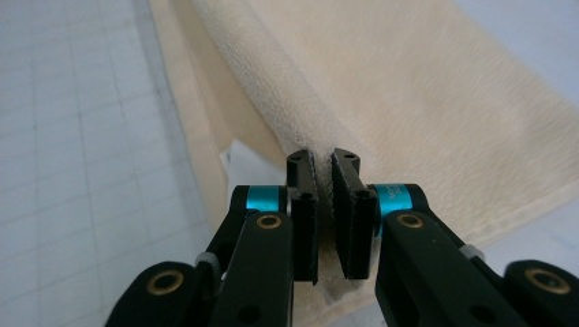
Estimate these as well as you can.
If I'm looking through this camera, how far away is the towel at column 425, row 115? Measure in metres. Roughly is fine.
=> 0.18 m
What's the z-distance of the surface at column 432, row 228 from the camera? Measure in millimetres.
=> 67 mm
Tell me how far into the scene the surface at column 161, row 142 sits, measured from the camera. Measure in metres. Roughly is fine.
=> 0.17 m
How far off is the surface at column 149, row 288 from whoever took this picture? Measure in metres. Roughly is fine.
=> 0.05 m
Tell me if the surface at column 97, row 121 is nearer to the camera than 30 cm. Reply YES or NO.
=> YES
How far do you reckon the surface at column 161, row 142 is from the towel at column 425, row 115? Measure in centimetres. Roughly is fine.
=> 16 cm
